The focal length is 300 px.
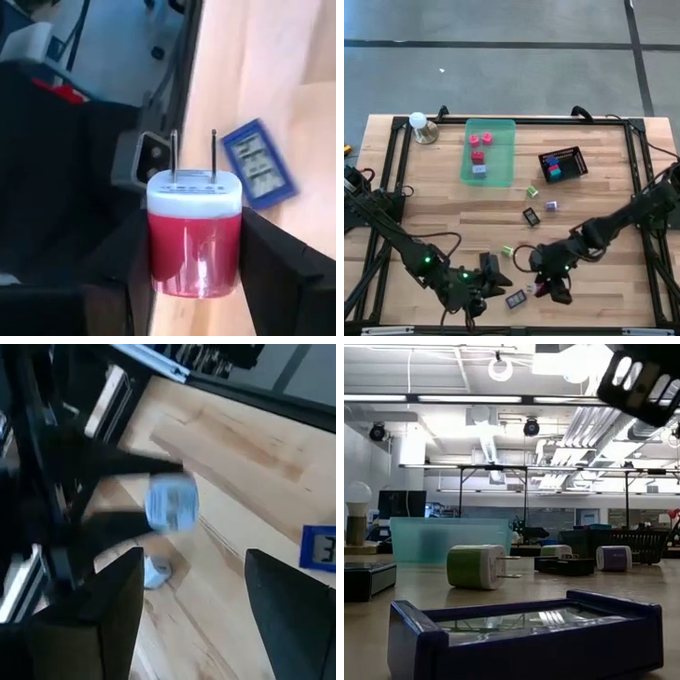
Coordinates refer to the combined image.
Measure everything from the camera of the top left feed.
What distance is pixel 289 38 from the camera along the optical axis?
0.248 m

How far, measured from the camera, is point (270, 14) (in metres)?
0.264

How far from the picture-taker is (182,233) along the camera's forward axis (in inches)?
3.56

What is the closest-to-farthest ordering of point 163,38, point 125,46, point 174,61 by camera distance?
point 174,61 < point 163,38 < point 125,46

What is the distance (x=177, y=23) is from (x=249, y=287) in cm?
163.8

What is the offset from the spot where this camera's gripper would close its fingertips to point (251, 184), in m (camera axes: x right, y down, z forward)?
(0.050, -0.007, 0.111)

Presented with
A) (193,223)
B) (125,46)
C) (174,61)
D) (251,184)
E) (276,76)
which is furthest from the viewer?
(125,46)

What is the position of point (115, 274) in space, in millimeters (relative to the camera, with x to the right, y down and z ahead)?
(-11, 22, 62)

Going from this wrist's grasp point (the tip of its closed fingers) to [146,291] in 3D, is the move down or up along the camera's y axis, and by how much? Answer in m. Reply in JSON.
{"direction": "down", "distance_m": 0.018}

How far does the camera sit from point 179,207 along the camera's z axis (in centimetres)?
8.9

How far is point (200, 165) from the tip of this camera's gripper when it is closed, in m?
0.156

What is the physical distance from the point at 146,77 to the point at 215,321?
57.72 inches

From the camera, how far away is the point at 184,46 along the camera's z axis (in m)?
0.312

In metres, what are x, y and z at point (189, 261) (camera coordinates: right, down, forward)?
(0.007, 0.028, 0.092)

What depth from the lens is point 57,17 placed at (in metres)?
2.311

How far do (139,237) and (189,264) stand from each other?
0.022 metres

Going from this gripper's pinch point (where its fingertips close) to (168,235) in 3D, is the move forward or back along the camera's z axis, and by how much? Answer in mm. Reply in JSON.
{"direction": "back", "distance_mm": 18}

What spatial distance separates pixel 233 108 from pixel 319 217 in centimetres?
11.2

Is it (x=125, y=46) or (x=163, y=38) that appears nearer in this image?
(x=163, y=38)

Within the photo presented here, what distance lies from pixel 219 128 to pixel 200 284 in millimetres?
186

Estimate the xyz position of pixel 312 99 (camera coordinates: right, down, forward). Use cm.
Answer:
(10.8, -5.1, 22.4)

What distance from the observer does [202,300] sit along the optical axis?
9.07 inches

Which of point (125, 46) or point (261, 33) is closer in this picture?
point (261, 33)

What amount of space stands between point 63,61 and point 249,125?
7.002ft

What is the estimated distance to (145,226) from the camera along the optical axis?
8.9cm

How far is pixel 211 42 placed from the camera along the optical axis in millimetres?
292
